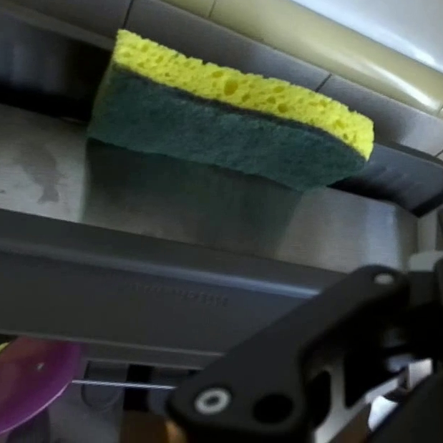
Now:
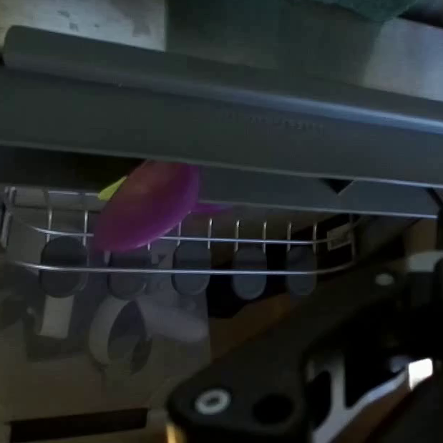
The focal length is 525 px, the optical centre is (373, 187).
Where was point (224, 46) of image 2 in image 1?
[134, 215]
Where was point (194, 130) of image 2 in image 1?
[84, 303]
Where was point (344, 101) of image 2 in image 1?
[250, 274]
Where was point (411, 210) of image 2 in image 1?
hidden
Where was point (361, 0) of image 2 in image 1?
[281, 175]
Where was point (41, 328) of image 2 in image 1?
out of view
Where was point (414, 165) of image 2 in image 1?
hidden
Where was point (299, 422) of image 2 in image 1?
on the gripper
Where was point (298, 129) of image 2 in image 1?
[197, 302]
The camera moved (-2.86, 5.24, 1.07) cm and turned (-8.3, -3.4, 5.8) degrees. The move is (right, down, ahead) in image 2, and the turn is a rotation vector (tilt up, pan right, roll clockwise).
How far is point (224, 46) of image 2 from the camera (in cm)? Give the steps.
Match in image 1: (134, 215)
Lens distortion: small
Without the rotation = (134, 215) rotated by (8.3, 3.4, -5.8) degrees = (171, 161)
Shift in y = 161 − 46 = 115 px
Pixels from centre = 161 − 187 = -26 px
Depth = (focal length × move down − pixels from centre × move ahead) / shift = (525 × 5.24 − (-26) × 1.07) / 115 = (2751 − (-27.82)) / 115 = 2778.82 / 115 = 24.2 cm
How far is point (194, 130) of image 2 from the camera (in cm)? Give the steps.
Match in image 1: (84, 303)
Lens distortion: small
Without the rotation = (84, 303) rotated by (8.3, 3.4, -5.8) degrees = (138, 248)
Shift in y = 248 − 130 = 118 px
Pixels from centre = 248 − 187 = 61 px
Depth = (focal length × move down − pixels from centre × move ahead) / shift = (525 × 5.24 − 61 × 1.07) / 118 = (2751 − 65.27) / 118 = 2685.73 / 118 = 22.8 cm
